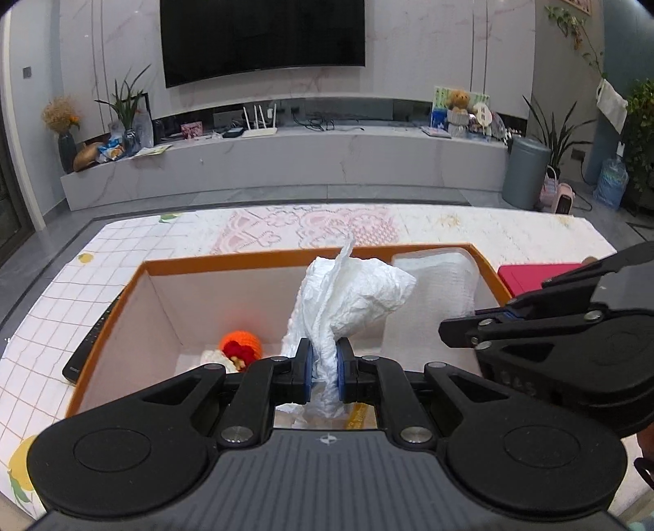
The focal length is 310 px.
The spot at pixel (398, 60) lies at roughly 1368 mm from the camera.
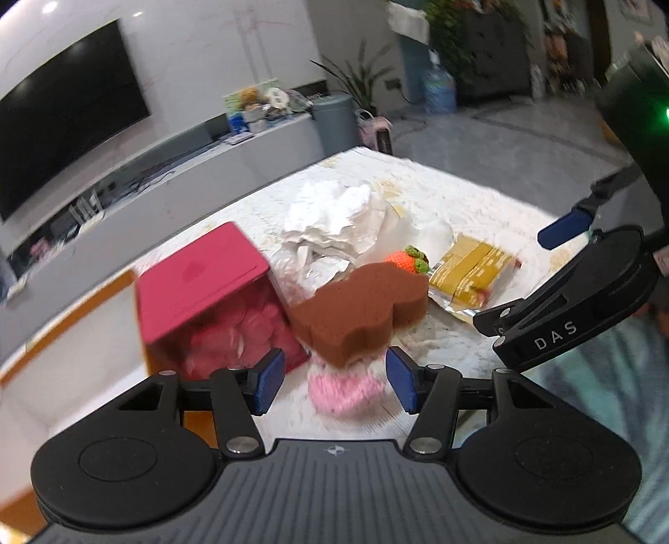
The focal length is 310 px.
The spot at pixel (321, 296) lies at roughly 261 mm from the camera.
